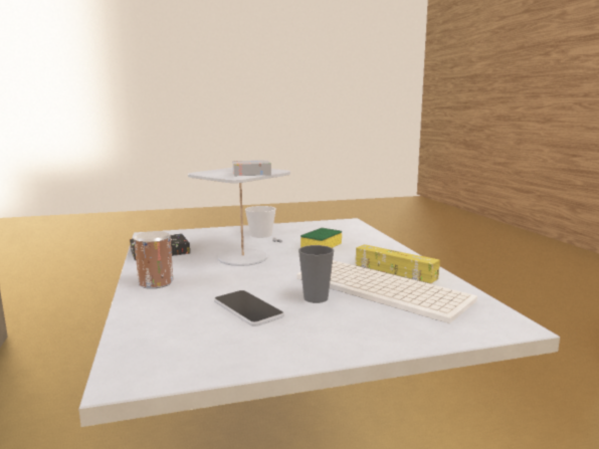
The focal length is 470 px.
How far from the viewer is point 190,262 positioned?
1.18 m

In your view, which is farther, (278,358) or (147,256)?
(147,256)

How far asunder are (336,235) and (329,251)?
0.36 m

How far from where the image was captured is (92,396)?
24.72 inches

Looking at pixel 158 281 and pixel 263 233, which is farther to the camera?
pixel 263 233

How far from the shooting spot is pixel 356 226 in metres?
1.53

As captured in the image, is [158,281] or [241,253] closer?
[158,281]

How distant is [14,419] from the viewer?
174.8cm

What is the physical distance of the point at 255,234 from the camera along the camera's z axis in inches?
55.01

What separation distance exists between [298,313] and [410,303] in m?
0.21

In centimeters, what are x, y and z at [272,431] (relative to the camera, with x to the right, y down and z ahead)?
(-9.5, 73.7, 167.5)

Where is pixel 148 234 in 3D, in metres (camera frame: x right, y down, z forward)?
(-0.325, 0.022, 1.013)

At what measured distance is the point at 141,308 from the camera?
903mm

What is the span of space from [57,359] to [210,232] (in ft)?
4.08

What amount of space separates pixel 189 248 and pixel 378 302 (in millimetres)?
554

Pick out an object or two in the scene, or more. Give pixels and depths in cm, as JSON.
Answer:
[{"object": "box", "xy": [251, 168], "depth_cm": 109.0}, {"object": "phone", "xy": [248, 307], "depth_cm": 88.5}, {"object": "keyboard", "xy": [400, 292], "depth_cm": 93.2}]

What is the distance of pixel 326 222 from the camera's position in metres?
1.59

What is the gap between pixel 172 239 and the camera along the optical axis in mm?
1269
